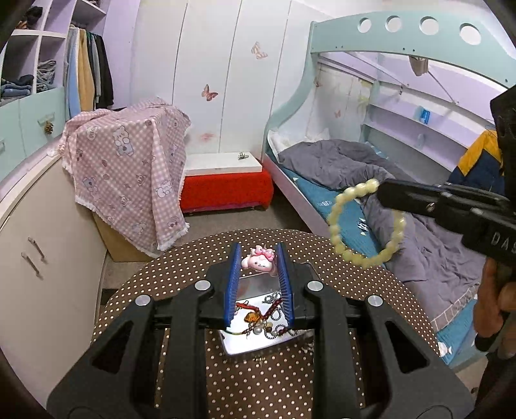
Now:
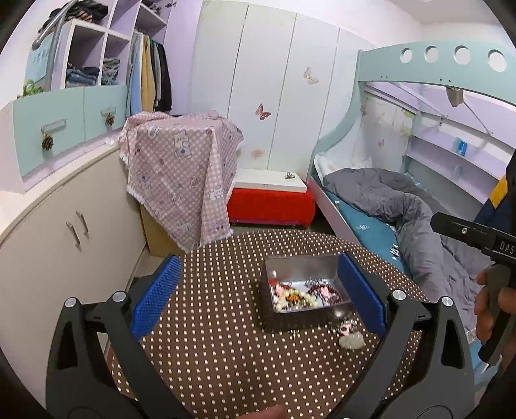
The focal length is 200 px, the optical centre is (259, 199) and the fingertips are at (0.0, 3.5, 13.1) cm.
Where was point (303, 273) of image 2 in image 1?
[260, 287]
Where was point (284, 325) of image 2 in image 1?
[246, 357]
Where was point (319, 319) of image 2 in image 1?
[286, 345]
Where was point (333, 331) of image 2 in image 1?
[304, 350]
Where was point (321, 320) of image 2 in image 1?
[289, 342]
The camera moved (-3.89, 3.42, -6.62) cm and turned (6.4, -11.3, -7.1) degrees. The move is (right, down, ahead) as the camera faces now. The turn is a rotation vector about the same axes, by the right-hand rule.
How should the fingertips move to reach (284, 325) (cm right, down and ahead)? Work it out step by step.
In image 1: (246, 357)
Lens distortion: too large to triangulate
Depth ≈ 22.1 cm
Right of the camera ≈ 3.3 cm
Down from the camera ≈ 16.5 cm
Offset = (right, down, depth) - fingertips = (3.3, 16.5, 22.1) - (0.0, 3.5, 13.1) = (3.3, 13.0, 9.0) cm
Is that point where the fingertips would close? no
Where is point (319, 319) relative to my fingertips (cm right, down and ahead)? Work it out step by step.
In image 1: (286, 345)
Lens distortion: too large to triangulate
Depth ≈ 22.9 cm
Right of the camera ≈ 8.3 cm
Down from the camera ≈ 16.6 cm
Offset = (right, down, depth) - fingertips = (8.3, 16.6, 22.9) - (0.0, 3.5, 13.1) = (8.3, 13.1, 9.8) cm
Is that point where the fingertips would close? no
